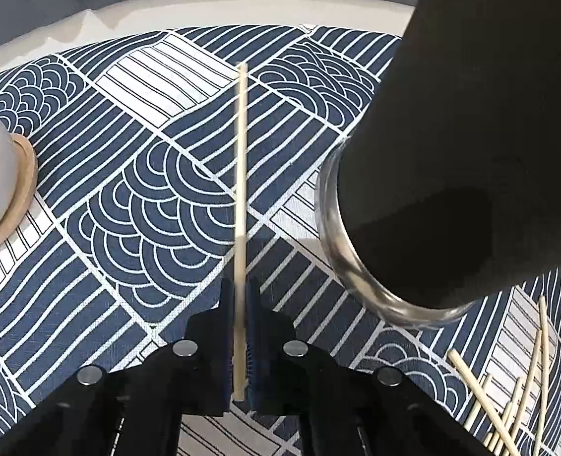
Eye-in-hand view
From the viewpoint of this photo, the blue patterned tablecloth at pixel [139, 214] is 131mm away.
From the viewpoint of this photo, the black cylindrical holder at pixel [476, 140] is 68mm away.
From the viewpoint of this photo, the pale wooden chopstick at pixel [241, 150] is 153mm away.
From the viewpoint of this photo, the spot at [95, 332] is 108mm away.
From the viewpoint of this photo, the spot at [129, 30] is 229mm away.
